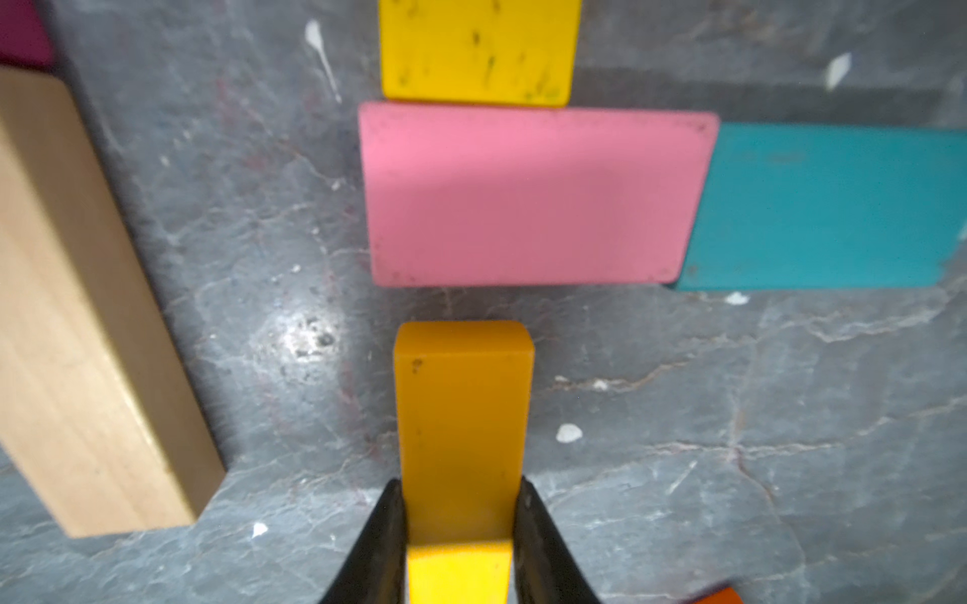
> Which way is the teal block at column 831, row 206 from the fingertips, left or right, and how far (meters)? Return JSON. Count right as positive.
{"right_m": 0.069}
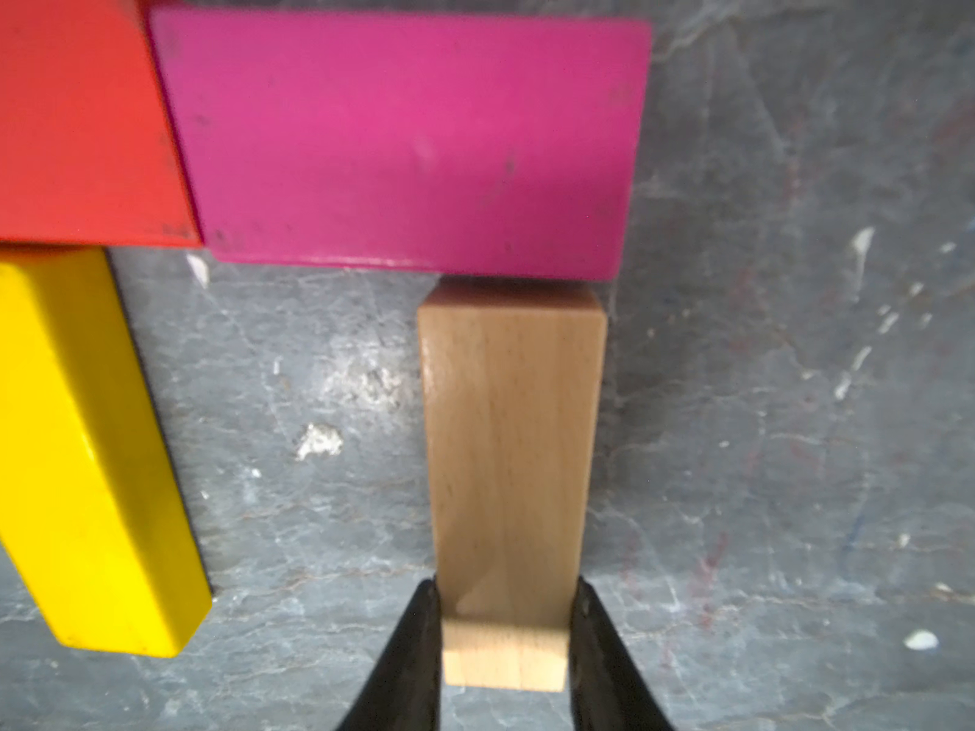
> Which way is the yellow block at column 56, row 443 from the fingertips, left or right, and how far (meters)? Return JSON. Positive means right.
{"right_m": -0.085}
